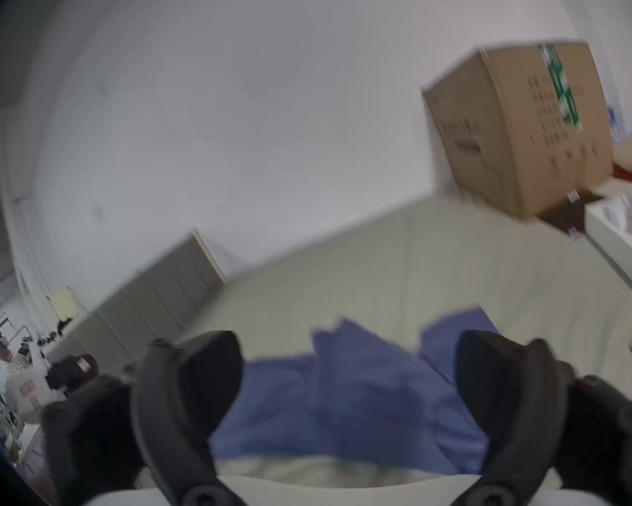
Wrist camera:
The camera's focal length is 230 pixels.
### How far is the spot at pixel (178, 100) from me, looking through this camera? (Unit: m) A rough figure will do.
1.04 m

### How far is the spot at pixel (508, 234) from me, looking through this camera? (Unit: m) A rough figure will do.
0.49 m

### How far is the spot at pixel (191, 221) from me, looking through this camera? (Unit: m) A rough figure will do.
1.38 m

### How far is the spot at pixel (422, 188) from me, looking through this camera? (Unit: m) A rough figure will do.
1.06 m

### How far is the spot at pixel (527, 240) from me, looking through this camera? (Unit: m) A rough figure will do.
0.43 m

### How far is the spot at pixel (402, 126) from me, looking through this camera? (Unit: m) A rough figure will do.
0.94 m

